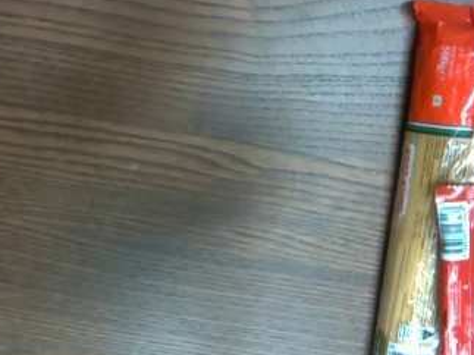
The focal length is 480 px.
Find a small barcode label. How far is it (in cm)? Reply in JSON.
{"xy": [451, 210], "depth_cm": 25.7}
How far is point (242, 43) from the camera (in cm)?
27.1
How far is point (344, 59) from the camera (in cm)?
27.4
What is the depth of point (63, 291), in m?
0.313
